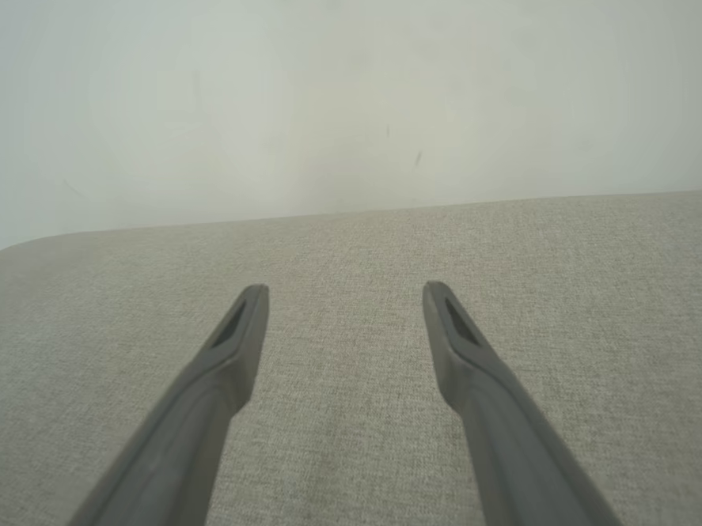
### Which of pixel [640, 445] and the pale wall at [359, 89] is the camera farther from? Answer in a sentence.
That would be the pale wall at [359, 89].

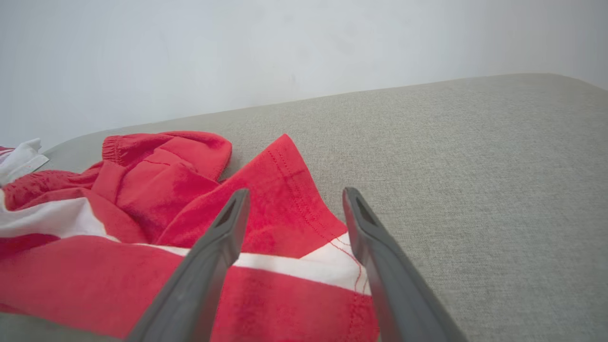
### Which of pixel [140, 214] and pixel [113, 55] is the camera farther from? Answer in a sentence.
That would be pixel [113, 55].

